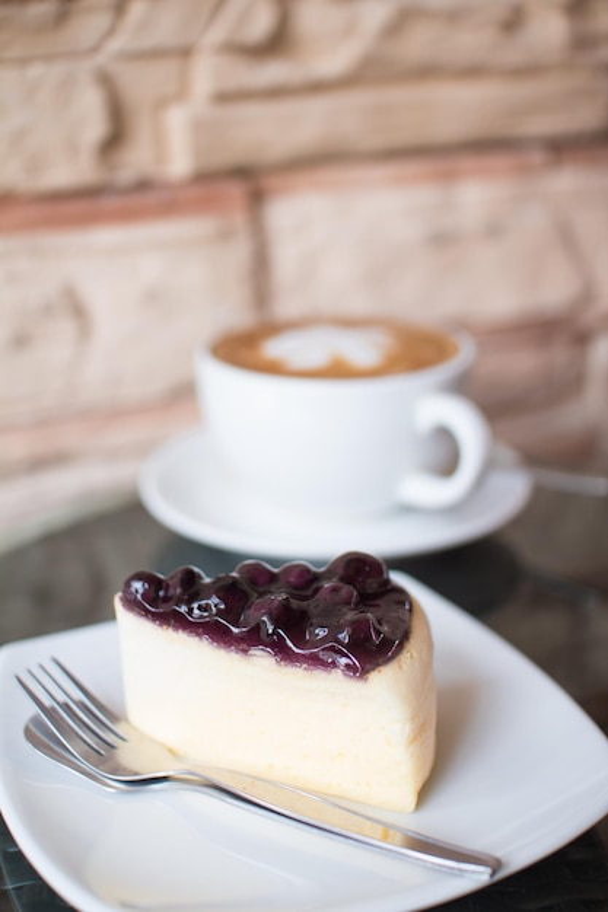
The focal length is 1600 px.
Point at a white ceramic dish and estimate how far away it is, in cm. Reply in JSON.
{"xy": [287, 536], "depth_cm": 59.5}
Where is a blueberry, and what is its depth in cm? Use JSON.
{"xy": [360, 571], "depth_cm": 47.0}
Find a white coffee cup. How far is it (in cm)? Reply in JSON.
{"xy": [347, 434], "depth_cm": 59.6}
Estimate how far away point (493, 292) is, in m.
0.759
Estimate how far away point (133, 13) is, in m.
0.630
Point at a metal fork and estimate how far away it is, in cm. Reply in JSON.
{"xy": [156, 764], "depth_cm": 45.6}
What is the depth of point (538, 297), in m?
0.770
